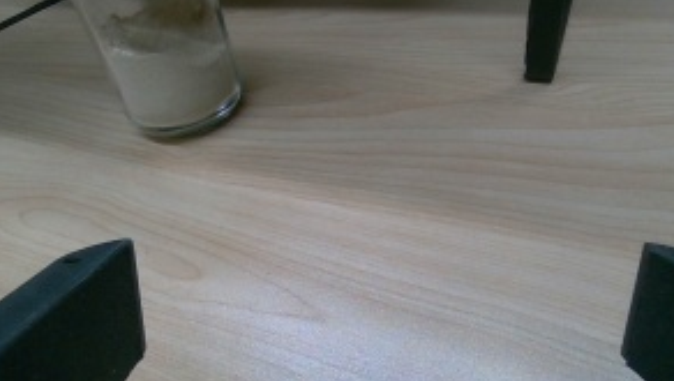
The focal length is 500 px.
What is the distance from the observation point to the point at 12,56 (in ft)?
1.04

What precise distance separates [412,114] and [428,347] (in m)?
0.11

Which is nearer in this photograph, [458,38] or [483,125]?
[483,125]

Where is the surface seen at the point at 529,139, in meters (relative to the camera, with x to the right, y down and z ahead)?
(0.067, -0.018, 0.176)

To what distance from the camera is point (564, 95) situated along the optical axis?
19.5cm

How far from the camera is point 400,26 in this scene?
268 mm

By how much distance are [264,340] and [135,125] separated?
12.9 cm

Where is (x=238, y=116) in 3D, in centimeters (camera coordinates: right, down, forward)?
(-4.2, -3.1, 21.7)

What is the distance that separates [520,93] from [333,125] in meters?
0.07

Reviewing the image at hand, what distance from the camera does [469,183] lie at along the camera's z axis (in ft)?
0.53

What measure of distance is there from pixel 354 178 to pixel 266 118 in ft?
0.19

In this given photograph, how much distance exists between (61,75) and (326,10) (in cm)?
15.4

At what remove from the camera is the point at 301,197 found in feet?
0.55

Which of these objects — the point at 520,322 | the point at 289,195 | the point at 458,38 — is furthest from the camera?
the point at 458,38

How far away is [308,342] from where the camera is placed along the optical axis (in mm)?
123

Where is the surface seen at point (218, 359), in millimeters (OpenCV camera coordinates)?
(-30, 42, 123)

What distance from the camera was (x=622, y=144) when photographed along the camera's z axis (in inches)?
6.56

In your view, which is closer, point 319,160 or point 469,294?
point 469,294

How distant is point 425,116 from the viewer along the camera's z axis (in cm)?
19.7

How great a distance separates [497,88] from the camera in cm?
20.6

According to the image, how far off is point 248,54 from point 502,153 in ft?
0.50

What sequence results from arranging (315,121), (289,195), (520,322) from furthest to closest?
(315,121)
(289,195)
(520,322)
